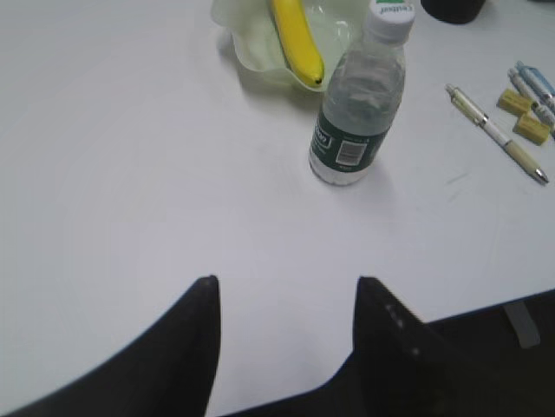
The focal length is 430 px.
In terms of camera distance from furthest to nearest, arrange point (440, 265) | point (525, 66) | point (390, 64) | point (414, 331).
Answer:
point (525, 66) → point (440, 265) → point (390, 64) → point (414, 331)

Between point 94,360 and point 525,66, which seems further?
point 525,66

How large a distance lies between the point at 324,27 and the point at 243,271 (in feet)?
1.06

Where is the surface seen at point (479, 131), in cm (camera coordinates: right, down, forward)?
(21.3, -6.5, 45.5)

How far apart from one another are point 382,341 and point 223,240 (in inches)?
10.98

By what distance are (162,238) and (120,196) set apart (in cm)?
5.7

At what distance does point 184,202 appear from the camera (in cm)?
37.8

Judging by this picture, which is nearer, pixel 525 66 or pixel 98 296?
pixel 98 296

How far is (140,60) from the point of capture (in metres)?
0.46

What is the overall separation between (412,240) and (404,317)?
0.989ft

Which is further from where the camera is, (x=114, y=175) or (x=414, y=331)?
(x=114, y=175)

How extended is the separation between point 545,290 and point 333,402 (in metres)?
0.21

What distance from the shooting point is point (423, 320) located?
34.5cm

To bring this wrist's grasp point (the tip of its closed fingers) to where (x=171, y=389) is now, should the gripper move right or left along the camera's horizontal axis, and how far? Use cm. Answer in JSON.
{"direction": "left", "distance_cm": 2.1}

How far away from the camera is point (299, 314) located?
336 millimetres

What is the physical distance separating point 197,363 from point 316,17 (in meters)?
0.50

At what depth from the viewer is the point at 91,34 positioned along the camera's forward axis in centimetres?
47.8

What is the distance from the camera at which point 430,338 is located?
0.09 meters

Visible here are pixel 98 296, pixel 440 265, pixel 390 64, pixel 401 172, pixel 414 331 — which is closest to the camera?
pixel 414 331

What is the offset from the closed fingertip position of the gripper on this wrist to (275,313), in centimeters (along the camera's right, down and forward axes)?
(-0.5, 5.9, 21.5)

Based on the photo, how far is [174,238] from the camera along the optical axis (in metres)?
0.36

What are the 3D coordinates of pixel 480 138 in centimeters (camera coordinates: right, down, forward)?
(21.3, -5.7, 45.0)

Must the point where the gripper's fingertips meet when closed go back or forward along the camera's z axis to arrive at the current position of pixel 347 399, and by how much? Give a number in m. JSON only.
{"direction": "forward", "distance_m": 0.189}

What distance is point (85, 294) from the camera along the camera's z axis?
0.33m

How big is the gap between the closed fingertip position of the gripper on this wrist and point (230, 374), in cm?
21.5

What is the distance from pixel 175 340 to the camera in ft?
0.28

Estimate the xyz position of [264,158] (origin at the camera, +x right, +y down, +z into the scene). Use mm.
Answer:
(-13, -33, 411)
